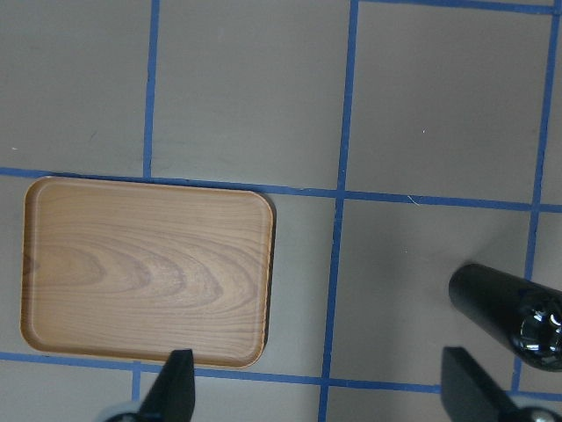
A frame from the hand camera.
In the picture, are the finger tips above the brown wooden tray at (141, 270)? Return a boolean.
False
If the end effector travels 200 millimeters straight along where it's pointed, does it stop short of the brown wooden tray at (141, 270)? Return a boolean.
True
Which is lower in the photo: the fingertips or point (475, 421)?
Point (475, 421)
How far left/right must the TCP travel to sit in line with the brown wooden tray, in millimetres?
Left 195 millimeters
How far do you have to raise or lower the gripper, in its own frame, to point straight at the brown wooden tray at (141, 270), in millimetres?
Down 56 millimeters
